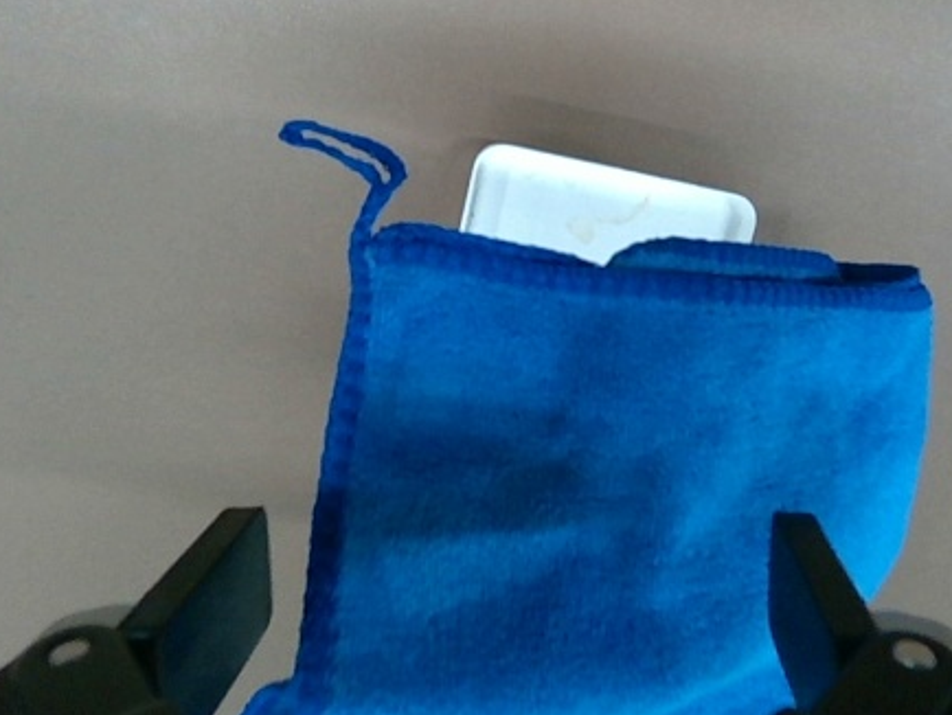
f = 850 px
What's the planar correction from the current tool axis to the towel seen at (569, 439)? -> Right by 1.0 centimeters; up by 2.3 centimeters.
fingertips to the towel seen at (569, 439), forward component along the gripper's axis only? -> 0.6 centimeters.
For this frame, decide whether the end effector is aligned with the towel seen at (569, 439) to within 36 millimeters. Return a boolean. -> True
